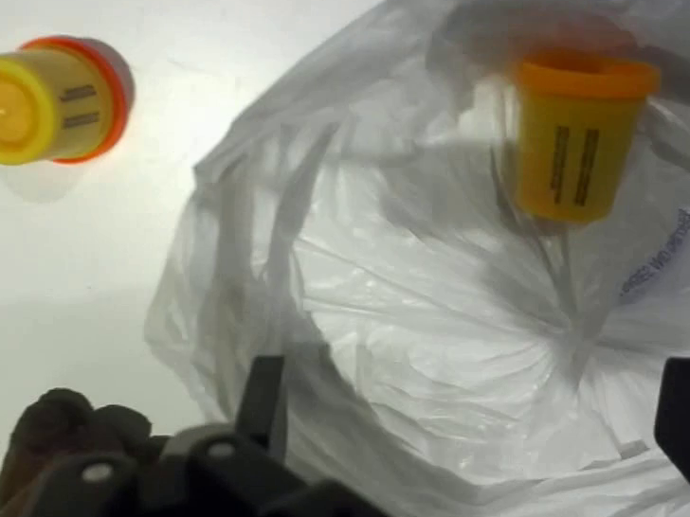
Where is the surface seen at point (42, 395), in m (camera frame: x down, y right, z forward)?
(0.068, -0.149, 0.341)

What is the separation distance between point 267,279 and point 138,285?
0.231 feet

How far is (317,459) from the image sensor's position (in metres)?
0.304

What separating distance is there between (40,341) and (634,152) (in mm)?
280

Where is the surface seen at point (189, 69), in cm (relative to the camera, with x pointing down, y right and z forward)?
(-7.8, -6.5, 29.1)

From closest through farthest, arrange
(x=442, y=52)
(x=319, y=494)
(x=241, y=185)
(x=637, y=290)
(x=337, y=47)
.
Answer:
1. (x=319, y=494)
2. (x=442, y=52)
3. (x=241, y=185)
4. (x=337, y=47)
5. (x=637, y=290)

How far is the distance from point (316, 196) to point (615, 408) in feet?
0.551

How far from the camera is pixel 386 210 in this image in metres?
0.299

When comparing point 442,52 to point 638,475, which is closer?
point 442,52

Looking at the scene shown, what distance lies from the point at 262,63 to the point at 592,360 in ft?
0.633

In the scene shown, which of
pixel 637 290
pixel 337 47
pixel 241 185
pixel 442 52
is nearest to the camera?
pixel 442 52

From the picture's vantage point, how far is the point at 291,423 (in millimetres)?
309

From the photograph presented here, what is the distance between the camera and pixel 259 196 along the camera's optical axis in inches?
10.33

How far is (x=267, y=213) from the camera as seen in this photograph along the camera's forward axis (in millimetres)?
264

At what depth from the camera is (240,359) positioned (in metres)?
0.288

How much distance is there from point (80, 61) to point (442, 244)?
16.4 cm

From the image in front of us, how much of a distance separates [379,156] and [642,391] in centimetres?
16.0

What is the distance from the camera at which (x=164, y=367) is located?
0.334m

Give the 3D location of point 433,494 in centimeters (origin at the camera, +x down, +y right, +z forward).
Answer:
(11.3, 4.2, 32.8)

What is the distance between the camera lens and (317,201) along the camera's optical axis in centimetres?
30.1

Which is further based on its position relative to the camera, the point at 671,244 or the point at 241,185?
the point at 671,244

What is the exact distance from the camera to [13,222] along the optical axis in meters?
0.316
